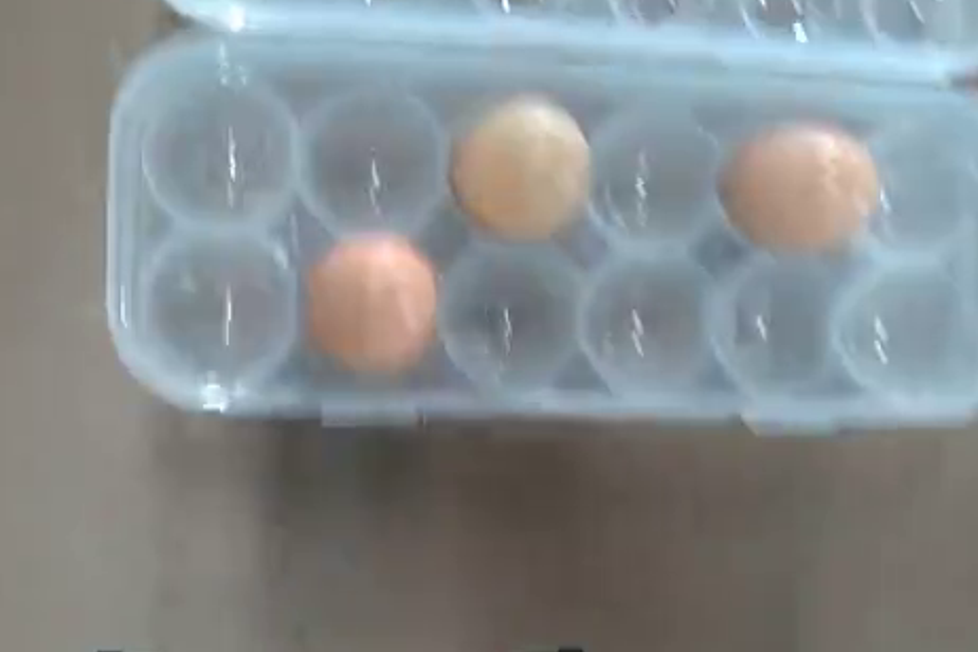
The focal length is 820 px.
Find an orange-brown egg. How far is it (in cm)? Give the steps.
Location: (373, 288)
Edge pixels: (372, 233), (372, 373)
Apparent size = 373 - 233 = 140 px
Actual size: about 4.4 cm
Depth = focal length * actual size / apparent size = 820 * 4.4 / 140 = 25.8 cm
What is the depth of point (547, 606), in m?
0.30
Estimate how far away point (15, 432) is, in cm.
27.3
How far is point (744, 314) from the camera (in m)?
0.28
